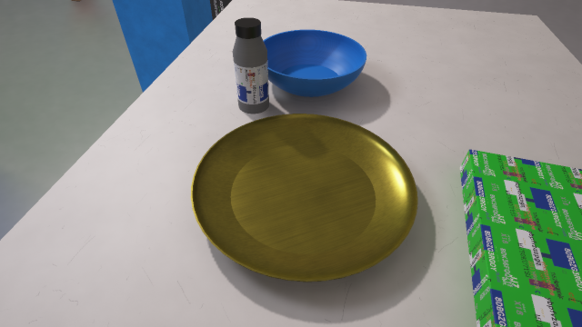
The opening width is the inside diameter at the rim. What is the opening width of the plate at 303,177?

0.215 metres.

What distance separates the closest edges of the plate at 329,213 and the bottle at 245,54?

0.042 metres.

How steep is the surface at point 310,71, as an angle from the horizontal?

0°.

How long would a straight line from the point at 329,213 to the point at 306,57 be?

0.313 metres.

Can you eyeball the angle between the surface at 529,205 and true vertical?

90°.

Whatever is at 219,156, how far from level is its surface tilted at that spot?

31°.

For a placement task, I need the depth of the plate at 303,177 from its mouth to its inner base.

0.020 metres.

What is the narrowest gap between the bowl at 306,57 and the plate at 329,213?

0.044 metres.

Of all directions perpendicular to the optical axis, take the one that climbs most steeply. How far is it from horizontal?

47°.

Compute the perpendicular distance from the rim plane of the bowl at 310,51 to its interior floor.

0.044 metres.

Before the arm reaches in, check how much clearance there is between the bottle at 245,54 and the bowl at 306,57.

0.004 metres.

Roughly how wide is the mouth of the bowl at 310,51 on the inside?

0.152 metres.

